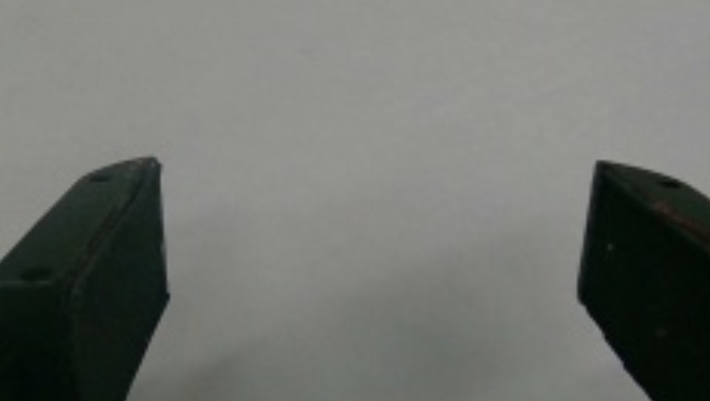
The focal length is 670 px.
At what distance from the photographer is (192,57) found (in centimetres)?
21.1

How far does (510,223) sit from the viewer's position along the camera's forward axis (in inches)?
7.32

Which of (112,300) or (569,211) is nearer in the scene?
(112,300)

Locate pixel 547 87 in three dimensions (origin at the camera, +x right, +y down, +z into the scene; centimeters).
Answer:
(6.2, -3.7, 21.9)

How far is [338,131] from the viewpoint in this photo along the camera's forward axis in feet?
0.66

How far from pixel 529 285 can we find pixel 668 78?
0.10 m

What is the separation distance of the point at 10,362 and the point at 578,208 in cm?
16.0

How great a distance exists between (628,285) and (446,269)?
0.264 feet

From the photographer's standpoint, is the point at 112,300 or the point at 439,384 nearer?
the point at 112,300

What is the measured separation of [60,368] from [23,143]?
138mm

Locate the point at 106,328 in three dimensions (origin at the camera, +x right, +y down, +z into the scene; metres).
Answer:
(-0.028, 0.014, 0.074)

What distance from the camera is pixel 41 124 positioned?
0.19 metres

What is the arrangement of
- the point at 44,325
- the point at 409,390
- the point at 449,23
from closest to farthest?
the point at 44,325
the point at 409,390
the point at 449,23

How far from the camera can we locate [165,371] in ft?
0.49

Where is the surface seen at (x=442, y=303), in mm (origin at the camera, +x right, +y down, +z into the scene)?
(21, 25, 170)

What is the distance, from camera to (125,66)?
205 millimetres

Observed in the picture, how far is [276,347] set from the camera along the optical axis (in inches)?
6.23

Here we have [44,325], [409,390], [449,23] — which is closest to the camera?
[44,325]

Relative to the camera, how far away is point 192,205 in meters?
0.18

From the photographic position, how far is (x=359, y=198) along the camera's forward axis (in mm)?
186

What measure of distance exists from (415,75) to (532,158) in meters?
0.05

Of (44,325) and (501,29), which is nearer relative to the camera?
(44,325)

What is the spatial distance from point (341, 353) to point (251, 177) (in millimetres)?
56
